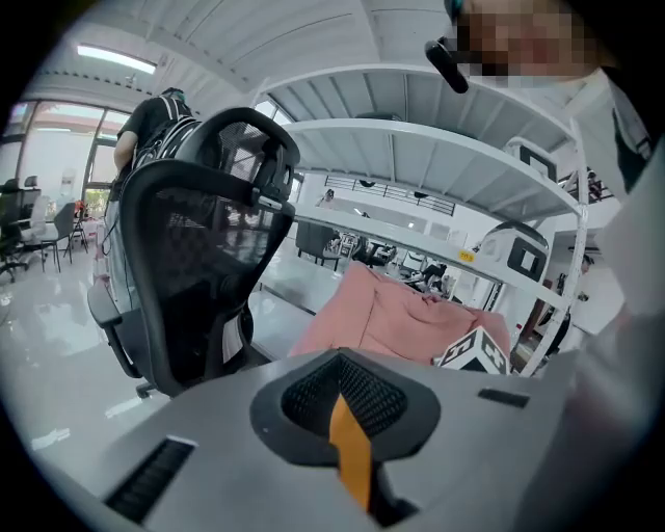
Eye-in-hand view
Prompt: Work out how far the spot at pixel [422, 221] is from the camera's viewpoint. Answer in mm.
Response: 4630

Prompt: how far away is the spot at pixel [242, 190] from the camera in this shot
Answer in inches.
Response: 10

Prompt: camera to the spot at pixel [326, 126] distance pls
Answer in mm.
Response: 559

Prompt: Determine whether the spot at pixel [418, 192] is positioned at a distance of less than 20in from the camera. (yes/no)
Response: no

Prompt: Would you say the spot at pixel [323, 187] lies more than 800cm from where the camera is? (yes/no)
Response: no

